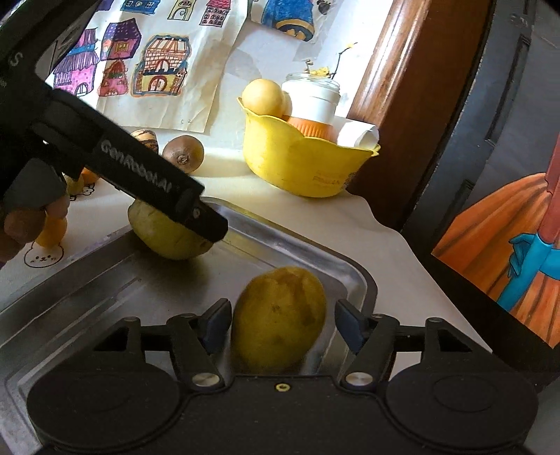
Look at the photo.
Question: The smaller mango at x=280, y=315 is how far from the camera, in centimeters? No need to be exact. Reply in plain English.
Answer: Looks like 12 cm.

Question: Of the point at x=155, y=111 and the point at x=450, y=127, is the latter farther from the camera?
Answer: Yes

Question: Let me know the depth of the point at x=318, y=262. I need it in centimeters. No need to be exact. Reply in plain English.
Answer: Somewhere near 24 cm.

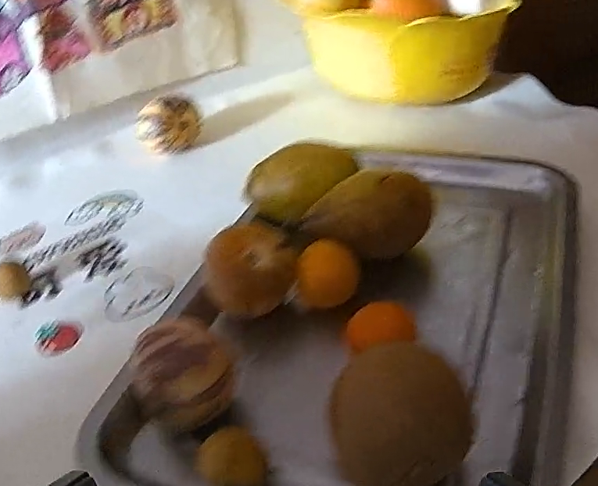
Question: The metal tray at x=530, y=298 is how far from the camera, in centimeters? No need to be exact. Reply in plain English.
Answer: Looks like 29 cm.

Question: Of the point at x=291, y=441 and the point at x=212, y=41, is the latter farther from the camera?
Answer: Yes

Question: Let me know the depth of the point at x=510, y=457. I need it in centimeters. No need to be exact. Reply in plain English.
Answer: Somewhere near 22 cm.

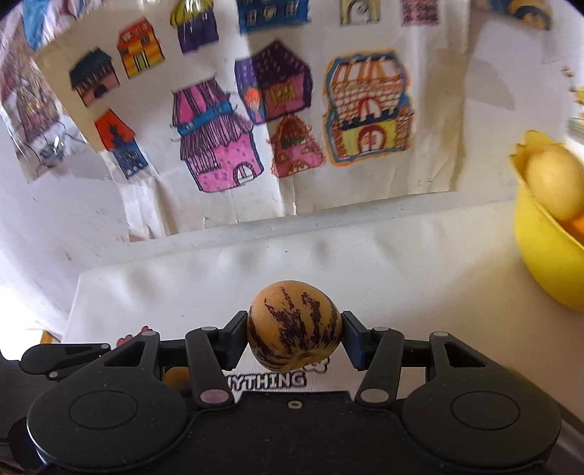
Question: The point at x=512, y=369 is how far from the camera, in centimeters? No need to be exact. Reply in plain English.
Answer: Looks like 15 cm.

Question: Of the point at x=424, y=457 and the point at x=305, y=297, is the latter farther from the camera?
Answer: Yes

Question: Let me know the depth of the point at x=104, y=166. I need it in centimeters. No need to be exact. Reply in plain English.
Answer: Somewhere near 24 cm.

